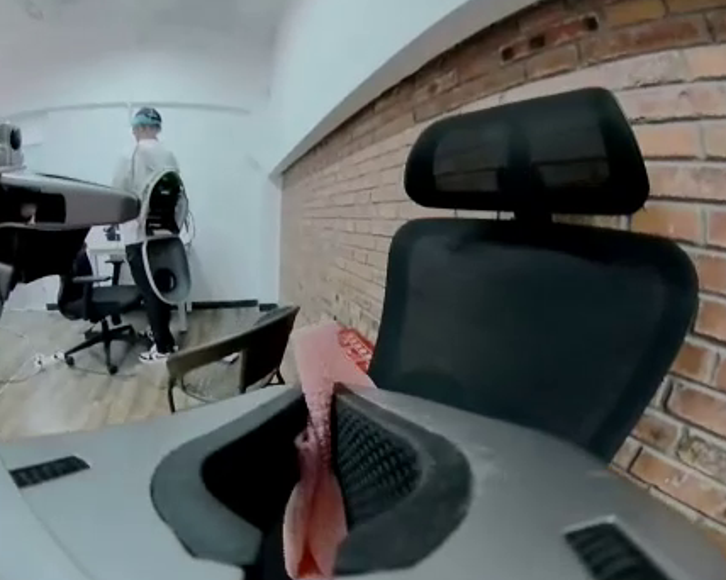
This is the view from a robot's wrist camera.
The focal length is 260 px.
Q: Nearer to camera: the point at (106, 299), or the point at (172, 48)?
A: From the camera's viewpoint, the closer of the point at (106, 299) and the point at (172, 48) is the point at (106, 299).
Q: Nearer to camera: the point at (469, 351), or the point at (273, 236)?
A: From the camera's viewpoint, the closer of the point at (469, 351) and the point at (273, 236) is the point at (469, 351).
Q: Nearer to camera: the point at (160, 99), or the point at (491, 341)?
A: From the camera's viewpoint, the closer of the point at (160, 99) and the point at (491, 341) is the point at (491, 341).
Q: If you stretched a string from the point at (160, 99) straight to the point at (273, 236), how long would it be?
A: The 3D distance between the point at (160, 99) and the point at (273, 236) comes to 6.4 feet.
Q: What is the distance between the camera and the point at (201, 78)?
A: Measured from the camera, the point at (201, 78) is 5.7 feet away.
